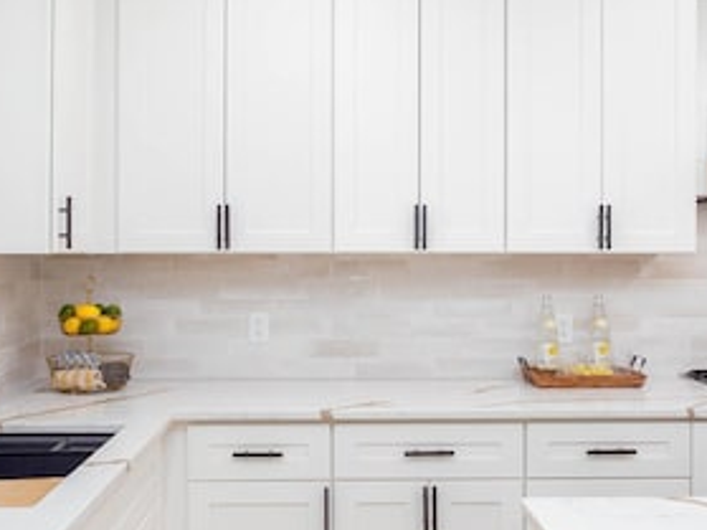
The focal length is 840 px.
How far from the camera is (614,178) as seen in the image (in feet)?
9.75

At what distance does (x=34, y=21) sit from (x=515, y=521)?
2.16m

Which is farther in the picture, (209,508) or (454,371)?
(454,371)

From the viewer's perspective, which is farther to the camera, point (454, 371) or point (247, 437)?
point (454, 371)

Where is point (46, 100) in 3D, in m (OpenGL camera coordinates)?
(-0.94, 0.50, -2.60)

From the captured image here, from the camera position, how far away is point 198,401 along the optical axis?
9.20 feet

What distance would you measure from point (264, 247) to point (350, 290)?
49 cm

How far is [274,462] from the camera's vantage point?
105 inches

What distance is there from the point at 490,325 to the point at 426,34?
1144mm

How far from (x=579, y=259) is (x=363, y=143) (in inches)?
40.4

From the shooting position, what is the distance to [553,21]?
297 cm

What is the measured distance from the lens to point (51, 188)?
263cm

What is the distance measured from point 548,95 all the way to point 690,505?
1.75 meters

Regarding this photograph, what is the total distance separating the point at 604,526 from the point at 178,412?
5.09ft

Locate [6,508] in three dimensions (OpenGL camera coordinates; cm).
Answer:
(-67, -47, -164)

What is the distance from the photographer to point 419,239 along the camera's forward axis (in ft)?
9.70

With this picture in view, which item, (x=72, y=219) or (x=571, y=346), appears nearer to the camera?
(x=72, y=219)

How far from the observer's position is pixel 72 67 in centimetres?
275

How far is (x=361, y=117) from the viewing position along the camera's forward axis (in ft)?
9.76

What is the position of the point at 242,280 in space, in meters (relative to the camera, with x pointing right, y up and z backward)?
(-0.44, -0.06, -3.33)

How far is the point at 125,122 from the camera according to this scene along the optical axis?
2.97 m
